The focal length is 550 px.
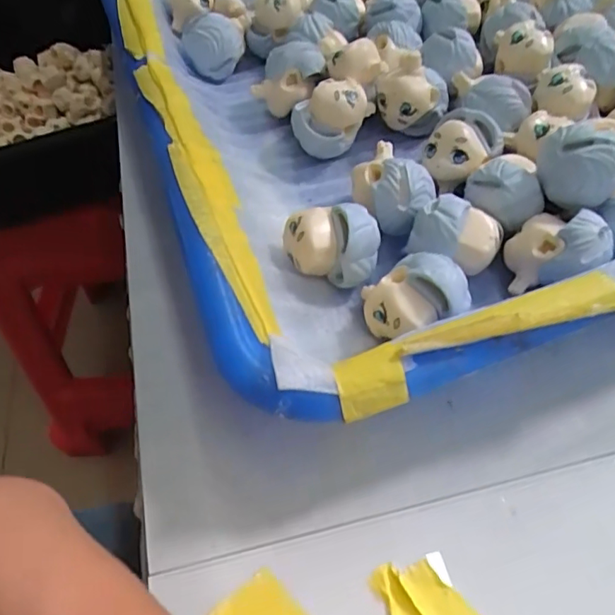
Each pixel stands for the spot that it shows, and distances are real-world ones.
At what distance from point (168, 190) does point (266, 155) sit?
47 mm

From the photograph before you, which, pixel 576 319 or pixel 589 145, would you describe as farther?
pixel 589 145

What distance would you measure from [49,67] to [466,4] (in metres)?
0.443

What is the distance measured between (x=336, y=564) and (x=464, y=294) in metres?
0.075

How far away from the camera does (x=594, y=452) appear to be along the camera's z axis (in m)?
0.142

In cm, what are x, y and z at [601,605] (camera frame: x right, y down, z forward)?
(6.6, 6.6, 12.2)

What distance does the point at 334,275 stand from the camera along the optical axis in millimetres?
164

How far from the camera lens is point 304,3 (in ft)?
0.795

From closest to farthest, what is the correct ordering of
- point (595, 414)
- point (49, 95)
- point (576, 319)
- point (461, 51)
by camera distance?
point (576, 319)
point (595, 414)
point (461, 51)
point (49, 95)

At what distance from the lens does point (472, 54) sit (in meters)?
0.202

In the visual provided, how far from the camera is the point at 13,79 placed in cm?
51.8

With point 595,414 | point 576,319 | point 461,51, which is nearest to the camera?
point 576,319

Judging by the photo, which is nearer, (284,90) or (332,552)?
(332,552)

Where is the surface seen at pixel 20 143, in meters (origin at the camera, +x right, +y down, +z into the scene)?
(-0.255, -0.146, 0.488)

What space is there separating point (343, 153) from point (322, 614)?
148 millimetres

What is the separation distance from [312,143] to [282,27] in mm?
73

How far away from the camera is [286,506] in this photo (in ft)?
0.437

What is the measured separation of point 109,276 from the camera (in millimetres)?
635

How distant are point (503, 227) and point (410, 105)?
58 mm

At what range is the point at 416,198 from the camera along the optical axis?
0.164m

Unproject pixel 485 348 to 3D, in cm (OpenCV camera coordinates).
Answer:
(4.1, 0.9, 12.6)

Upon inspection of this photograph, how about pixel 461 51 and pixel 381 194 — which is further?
pixel 461 51

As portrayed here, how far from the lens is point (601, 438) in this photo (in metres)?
0.145
